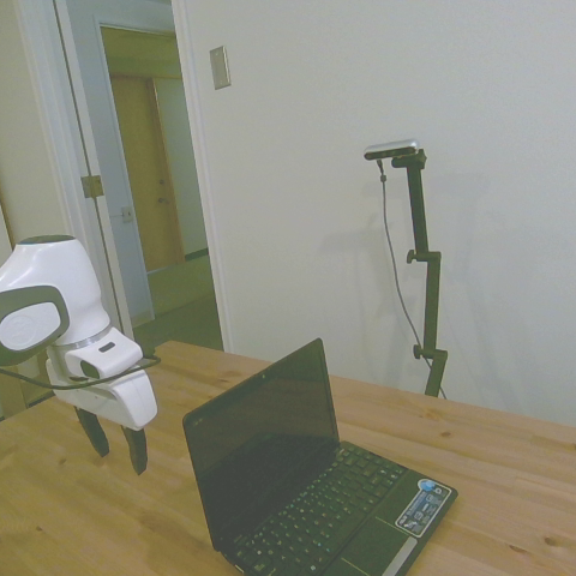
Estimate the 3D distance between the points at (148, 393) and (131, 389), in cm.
2.6
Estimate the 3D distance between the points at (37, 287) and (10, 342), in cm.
6.8
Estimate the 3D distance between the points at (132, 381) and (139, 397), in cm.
2.3
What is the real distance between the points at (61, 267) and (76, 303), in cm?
4.7
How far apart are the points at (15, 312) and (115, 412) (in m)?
0.192
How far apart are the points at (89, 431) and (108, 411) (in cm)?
10.7
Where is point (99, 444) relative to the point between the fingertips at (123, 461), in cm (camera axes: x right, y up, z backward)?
-3.9, 2.1, -1.2
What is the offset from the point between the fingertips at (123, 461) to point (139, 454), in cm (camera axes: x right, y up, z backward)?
3.5, 2.6, 4.4
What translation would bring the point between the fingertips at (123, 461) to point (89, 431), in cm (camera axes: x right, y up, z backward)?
-5.1, 4.3, -0.4
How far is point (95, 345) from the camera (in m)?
0.602
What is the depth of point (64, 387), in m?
0.685
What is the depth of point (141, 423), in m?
0.596
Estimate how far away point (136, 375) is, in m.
0.598
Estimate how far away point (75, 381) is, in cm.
62.6
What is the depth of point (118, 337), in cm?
62.2
